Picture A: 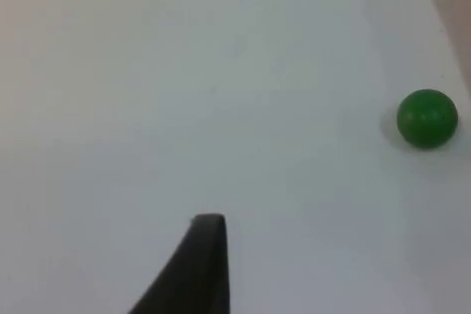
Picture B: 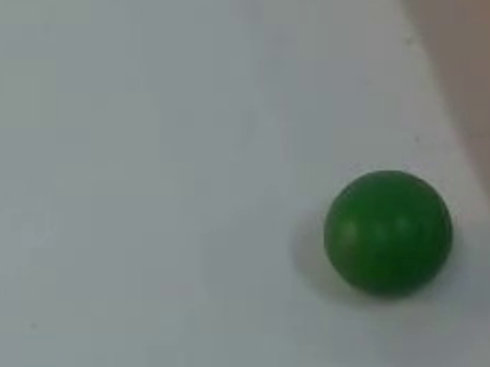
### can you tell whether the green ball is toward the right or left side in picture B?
right

